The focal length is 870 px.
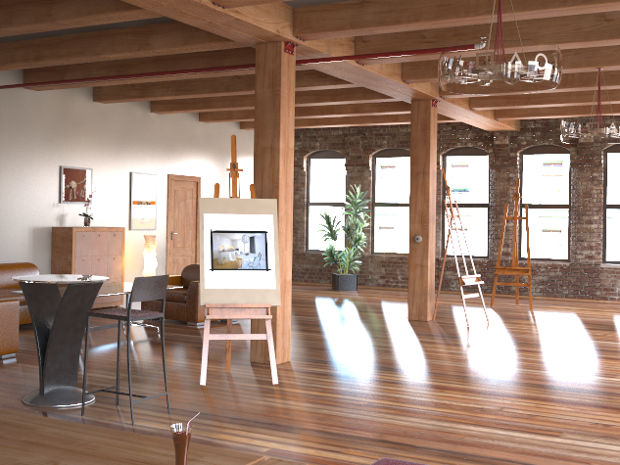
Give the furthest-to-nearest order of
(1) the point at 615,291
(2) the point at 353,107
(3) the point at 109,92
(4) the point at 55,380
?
1. (1) the point at 615,291
2. (2) the point at 353,107
3. (3) the point at 109,92
4. (4) the point at 55,380

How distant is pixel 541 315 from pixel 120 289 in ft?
22.1

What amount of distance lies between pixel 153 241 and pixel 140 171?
1415 mm

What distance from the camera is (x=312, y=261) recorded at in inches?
723

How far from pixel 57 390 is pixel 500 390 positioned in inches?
142

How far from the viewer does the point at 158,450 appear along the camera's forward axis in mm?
3116

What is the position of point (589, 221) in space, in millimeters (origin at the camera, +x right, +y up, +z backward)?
(4961, 201, -15948)

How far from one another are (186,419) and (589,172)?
38.7ft

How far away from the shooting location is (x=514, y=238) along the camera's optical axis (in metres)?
14.7

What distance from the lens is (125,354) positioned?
8595 millimetres

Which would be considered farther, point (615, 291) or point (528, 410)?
point (615, 291)

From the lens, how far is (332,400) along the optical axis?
6738 mm

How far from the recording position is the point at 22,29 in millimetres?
7916

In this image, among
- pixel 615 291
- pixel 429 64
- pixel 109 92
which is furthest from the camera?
pixel 615 291

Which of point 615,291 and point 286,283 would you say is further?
point 615,291

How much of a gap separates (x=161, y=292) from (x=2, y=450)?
3.03 metres

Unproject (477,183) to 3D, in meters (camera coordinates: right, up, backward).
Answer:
(3.21, 0.95, -17.00)

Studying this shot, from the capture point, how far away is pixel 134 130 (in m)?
13.9

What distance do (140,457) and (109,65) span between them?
872 centimetres

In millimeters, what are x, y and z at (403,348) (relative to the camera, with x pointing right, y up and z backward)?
(1000, -1260, -9561)

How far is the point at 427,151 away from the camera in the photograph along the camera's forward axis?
12.2 metres

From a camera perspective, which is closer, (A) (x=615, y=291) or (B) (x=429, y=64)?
(B) (x=429, y=64)

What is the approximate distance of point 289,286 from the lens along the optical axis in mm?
8458
